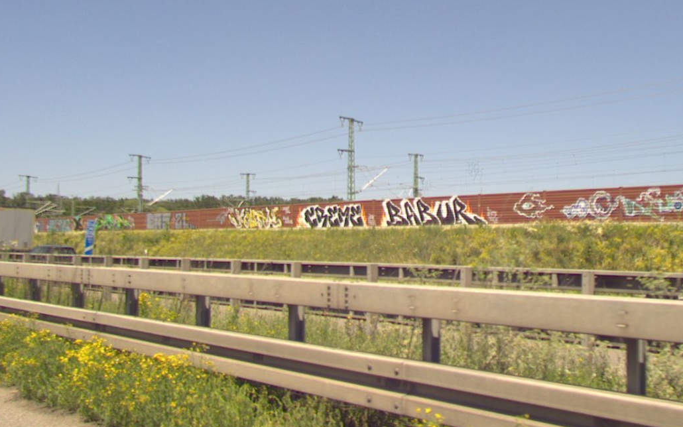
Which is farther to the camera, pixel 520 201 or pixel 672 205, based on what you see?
pixel 520 201

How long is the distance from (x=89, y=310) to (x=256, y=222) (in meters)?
52.4

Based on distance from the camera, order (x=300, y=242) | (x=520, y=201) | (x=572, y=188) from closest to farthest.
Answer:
(x=572, y=188) < (x=520, y=201) < (x=300, y=242)

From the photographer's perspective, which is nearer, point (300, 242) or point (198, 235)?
point (300, 242)

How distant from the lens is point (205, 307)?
965 cm

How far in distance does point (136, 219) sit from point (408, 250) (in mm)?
45534

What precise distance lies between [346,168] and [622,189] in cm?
3421

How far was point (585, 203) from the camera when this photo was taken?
38.7m

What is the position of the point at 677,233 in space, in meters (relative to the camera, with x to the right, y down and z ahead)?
(17.03, 1.00, 32.13)

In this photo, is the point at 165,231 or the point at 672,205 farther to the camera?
the point at 165,231

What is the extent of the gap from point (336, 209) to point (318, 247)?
528 cm

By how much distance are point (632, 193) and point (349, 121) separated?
35.2 metres

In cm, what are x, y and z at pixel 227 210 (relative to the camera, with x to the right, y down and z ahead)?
(-1095, -27, 6602)

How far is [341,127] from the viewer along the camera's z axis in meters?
66.4

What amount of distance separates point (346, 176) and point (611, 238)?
35.1m

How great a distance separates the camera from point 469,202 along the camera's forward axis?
147 feet

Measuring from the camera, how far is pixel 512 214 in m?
42.3

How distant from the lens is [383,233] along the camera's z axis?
47894 mm

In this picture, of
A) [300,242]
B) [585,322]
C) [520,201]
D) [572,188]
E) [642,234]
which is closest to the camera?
[585,322]

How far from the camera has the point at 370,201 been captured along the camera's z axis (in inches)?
2039

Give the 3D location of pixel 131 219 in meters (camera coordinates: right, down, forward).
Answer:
(-24.42, 0.69, 80.24)

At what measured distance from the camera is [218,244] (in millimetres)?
60545

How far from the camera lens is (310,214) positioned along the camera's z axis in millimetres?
57150
